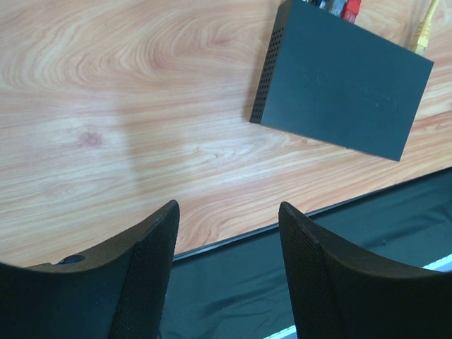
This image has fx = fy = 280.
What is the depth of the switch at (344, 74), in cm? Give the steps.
Actual span ≈ 9.8 cm
Opposite edges: (327, 141), (358, 26)
Apparent span = sqrt((358 - 327)^2 + (141 - 26)^2) = 119 px
Distance = focal length * actual span / apparent span = 280 * 9.8 / 119 = 23.1 cm
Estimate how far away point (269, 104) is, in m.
0.217
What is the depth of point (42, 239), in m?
0.211
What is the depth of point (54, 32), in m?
0.185
